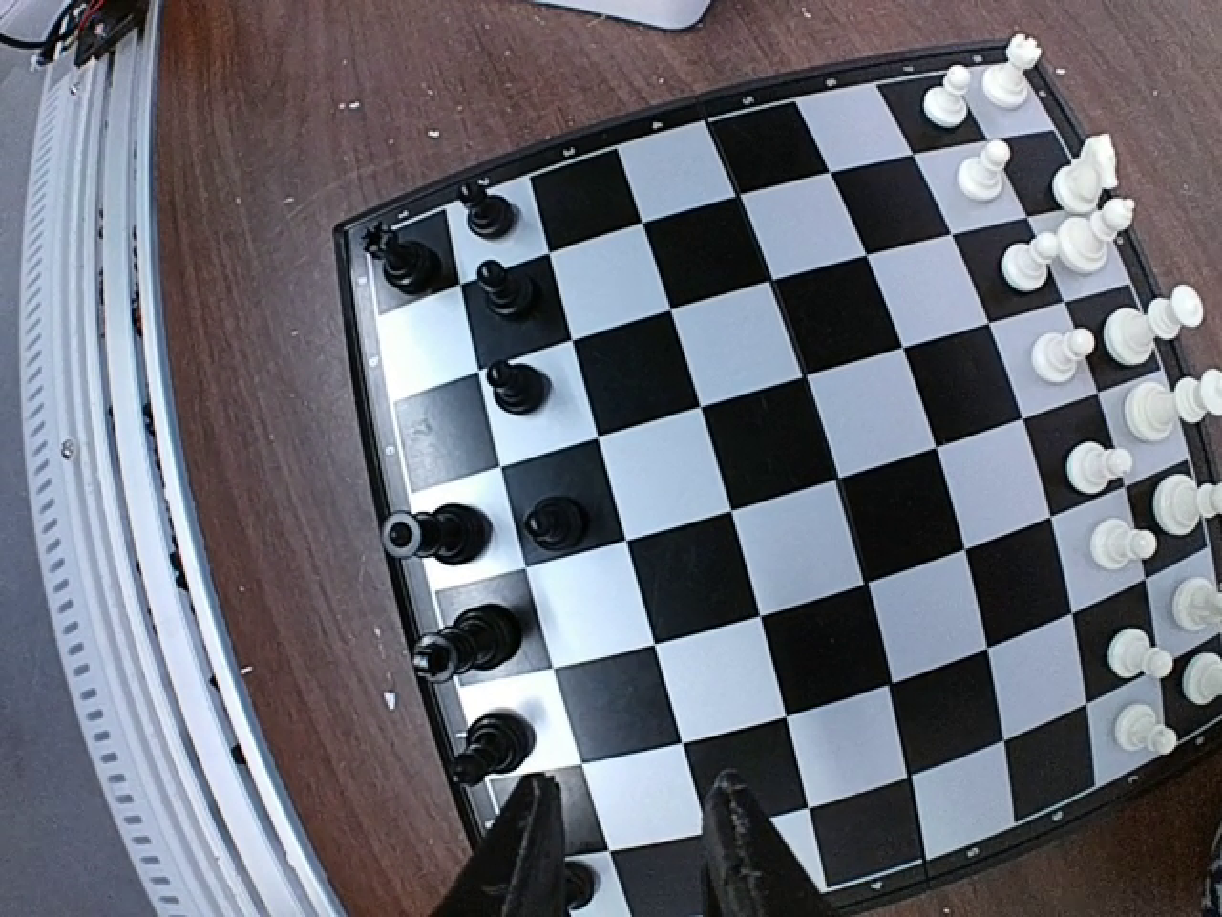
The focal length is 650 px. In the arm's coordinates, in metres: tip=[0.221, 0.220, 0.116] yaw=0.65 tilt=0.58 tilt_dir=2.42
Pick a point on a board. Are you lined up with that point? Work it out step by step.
Board: pixel (833, 591)
Spot straight below the gripper: (671, 689)
Gap right in the image ≈ 0.047 m
Gap up in the image ≈ 0.027 m
Image right, in the arm's axes = (cos(yaw), sin(yaw)) = (cos(0.65), sin(0.65)) = (0.796, 0.605)
Image up, in the arm's axes = (-sin(yaw), cos(yaw)) = (-0.605, 0.796)
Move = gap right × image right + gap up × image up = 0.047 × (0.796, 0.605) + 0.027 × (-0.605, 0.796) = (0.021, 0.050) m
Target = tip + move = (0.221, 0.220) + (0.021, 0.050) = (0.242, 0.270) m
Length of the move = √(0.021² + 0.050²) = 0.054 m
Lined up (within 0.02 m)? 0.054 ≥ 0.02, so no
